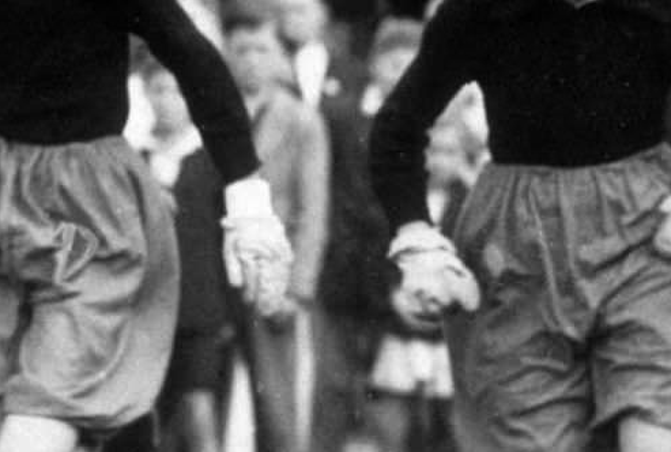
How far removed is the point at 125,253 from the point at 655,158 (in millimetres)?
1235

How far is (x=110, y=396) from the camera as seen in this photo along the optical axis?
295 inches

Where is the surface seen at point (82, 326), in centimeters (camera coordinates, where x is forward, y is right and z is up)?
(747, -55, -22)

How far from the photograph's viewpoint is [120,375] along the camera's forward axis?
24.8 ft

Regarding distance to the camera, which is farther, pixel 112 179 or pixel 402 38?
pixel 402 38

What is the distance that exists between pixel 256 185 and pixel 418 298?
19.9 inches

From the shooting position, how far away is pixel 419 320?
25.9 ft

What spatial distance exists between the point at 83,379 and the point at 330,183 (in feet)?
18.4

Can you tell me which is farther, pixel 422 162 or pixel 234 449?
pixel 234 449

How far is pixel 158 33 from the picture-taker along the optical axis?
24.8 ft

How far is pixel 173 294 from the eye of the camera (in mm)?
7729

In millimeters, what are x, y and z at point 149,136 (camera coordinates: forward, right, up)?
(12482, -674, 322)

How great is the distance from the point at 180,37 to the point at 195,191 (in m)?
4.87

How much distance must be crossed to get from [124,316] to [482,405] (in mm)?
894

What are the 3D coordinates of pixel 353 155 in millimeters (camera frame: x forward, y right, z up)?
(12975, 67, 264)

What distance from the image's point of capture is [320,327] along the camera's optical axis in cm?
1295

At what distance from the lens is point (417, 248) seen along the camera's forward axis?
7752 mm

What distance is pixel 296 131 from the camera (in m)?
12.5

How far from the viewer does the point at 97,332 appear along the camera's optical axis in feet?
24.6

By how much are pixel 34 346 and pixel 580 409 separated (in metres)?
1.28
